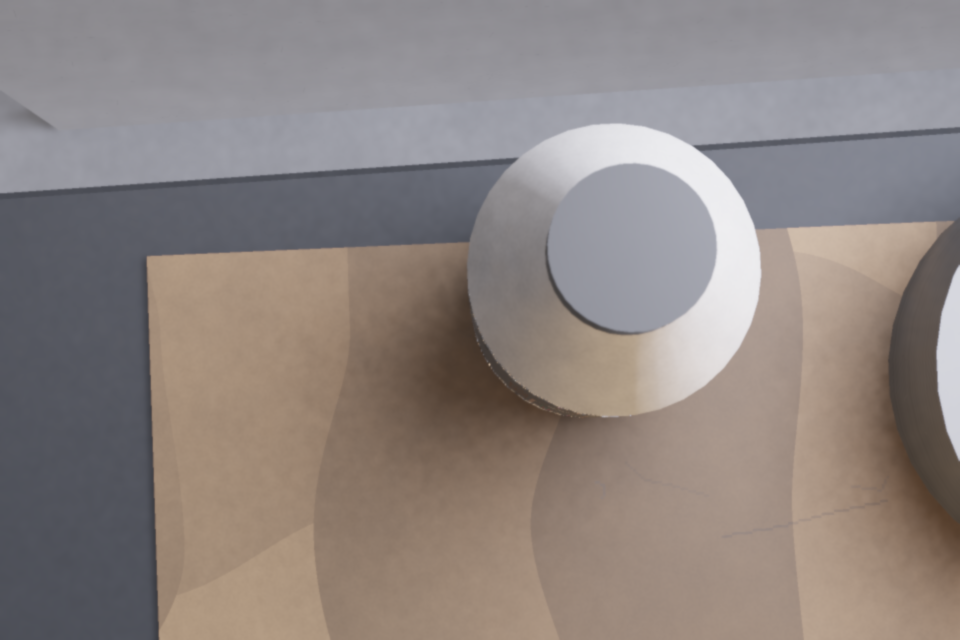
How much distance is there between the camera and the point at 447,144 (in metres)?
1.360

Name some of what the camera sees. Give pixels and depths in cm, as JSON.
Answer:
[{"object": "bottle", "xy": [611, 272], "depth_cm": 30.1}]

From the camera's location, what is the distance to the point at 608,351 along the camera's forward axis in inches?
12.74

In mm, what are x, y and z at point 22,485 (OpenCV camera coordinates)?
(-119, 43, 445)

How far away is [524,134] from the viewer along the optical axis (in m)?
1.361

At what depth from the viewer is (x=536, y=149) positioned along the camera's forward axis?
1.133 ft

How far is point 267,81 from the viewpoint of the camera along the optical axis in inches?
48.41

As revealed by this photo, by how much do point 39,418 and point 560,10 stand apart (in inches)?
27.06

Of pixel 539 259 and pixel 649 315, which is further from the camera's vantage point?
pixel 539 259

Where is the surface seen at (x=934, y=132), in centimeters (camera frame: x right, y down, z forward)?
(12.0, -5.0, 45.1)

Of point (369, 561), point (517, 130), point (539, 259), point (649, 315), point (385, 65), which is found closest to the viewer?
point (649, 315)

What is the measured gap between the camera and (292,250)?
1.466ft

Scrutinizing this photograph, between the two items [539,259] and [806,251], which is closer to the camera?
[539,259]

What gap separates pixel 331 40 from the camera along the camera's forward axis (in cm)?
111.5

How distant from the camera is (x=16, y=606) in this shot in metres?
0.444

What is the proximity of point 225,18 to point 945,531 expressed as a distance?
69.7 centimetres

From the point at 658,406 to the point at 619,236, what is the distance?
53 mm

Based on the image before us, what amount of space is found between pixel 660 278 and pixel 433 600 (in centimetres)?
16.7
